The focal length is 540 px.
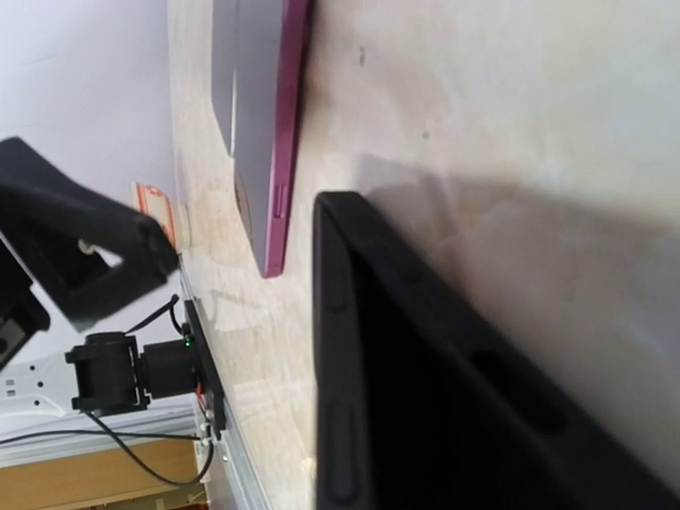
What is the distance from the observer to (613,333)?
0.245 ft

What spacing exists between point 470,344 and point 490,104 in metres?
0.043

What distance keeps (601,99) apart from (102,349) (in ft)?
1.813

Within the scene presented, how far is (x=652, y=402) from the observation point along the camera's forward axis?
6.9 cm

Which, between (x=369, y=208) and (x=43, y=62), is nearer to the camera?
(x=369, y=208)

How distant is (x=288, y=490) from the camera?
0.303m

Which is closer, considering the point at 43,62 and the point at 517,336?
the point at 517,336

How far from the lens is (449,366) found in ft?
0.273

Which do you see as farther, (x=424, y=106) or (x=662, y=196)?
(x=424, y=106)

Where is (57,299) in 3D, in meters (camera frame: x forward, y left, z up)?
(0.167, 0.091, -0.014)

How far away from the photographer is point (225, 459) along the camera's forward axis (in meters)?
0.535

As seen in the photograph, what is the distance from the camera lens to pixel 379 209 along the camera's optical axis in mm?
143

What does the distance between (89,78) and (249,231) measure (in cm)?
52.0

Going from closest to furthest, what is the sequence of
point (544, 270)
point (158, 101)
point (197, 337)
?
point (544, 270) → point (197, 337) → point (158, 101)

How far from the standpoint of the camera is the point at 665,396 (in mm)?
67

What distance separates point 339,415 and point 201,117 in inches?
15.27

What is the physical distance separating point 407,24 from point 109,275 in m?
0.102

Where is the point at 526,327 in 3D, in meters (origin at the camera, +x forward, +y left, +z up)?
(0.094, -0.034, -0.013)

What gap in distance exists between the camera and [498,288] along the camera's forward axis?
0.100 meters

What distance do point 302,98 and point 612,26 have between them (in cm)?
13.6

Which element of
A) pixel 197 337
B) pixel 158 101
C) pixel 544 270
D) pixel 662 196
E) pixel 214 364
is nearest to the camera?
pixel 662 196

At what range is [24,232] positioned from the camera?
0.151 metres

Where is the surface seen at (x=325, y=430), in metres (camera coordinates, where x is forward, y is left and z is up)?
(0.070, 0.001, -0.023)
